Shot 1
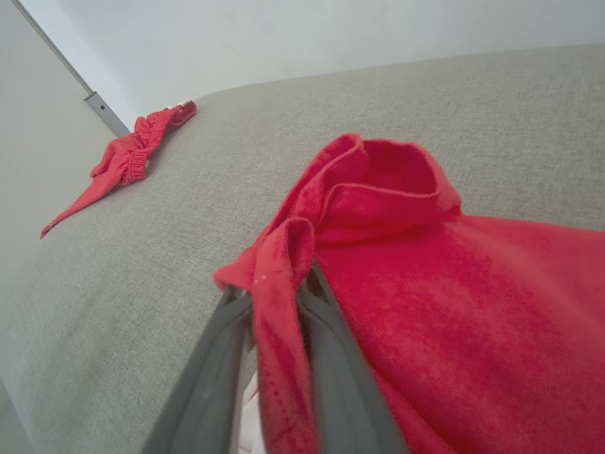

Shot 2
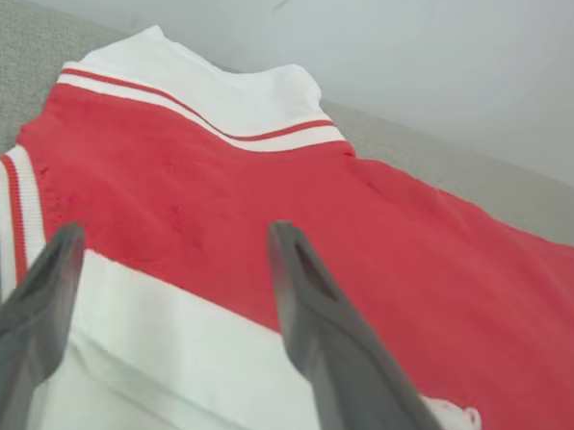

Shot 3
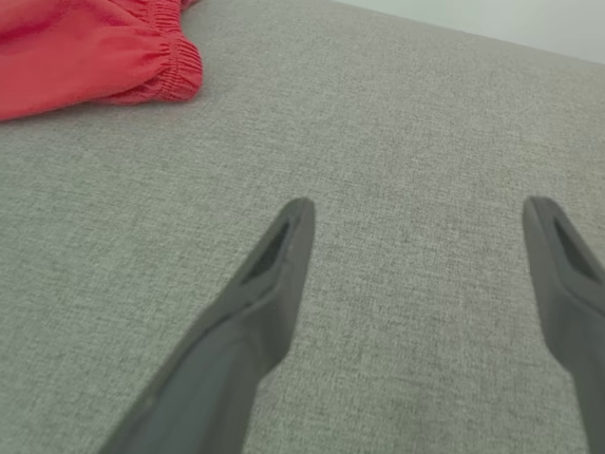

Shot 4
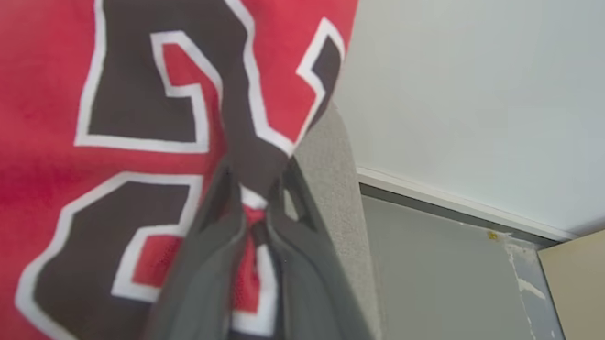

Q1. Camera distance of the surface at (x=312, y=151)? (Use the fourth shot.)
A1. about 30 cm

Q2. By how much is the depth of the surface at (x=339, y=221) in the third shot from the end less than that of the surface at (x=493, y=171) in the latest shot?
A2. 45 cm

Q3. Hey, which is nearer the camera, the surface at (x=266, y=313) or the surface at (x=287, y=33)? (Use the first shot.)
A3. the surface at (x=266, y=313)

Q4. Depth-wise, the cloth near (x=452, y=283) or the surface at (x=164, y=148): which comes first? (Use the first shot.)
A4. the cloth near (x=452, y=283)

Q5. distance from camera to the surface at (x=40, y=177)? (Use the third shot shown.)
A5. about 24 cm

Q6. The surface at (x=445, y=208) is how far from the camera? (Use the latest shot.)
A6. about 84 cm

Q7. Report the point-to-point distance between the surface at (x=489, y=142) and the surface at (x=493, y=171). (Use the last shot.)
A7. about 9 cm

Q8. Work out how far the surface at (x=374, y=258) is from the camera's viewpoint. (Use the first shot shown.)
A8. about 14 cm

